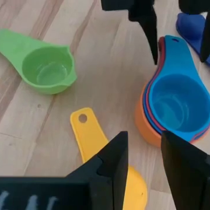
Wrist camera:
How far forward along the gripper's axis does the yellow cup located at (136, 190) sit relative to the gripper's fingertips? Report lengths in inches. 2.0 in
